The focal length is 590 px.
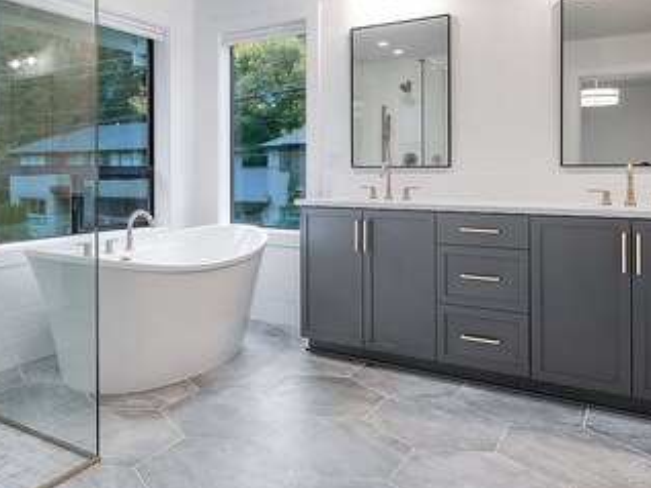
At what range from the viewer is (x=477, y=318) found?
3322 millimetres

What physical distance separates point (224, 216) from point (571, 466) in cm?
281

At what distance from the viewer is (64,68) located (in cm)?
261

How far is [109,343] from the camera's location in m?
2.79

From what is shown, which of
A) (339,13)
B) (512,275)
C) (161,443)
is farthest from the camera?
(339,13)

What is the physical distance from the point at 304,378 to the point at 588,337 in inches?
53.3

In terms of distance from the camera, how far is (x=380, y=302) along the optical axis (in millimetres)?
3523

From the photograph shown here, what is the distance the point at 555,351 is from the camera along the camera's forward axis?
10.5 feet

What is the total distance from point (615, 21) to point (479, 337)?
1.80 meters

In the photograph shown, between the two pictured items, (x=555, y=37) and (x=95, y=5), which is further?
(x=555, y=37)

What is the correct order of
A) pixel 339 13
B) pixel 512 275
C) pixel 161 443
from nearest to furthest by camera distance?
1. pixel 161 443
2. pixel 512 275
3. pixel 339 13

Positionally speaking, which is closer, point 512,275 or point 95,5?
point 95,5

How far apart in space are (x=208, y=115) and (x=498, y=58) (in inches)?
81.7

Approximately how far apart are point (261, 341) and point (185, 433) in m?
1.42

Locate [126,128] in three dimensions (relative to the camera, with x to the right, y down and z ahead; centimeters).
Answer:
(-147, -85, 410)

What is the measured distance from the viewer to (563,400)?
10.7 feet

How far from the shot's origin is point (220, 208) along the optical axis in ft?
15.0

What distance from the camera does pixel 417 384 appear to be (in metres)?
3.37

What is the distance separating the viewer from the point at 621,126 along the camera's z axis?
3409 mm

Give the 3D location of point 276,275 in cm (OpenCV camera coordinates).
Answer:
(-38, 22, 433)

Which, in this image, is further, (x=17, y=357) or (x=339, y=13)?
(x=339, y=13)

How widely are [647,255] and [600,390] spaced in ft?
2.15

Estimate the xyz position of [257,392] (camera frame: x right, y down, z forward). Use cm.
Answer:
(-36, 74, 308)
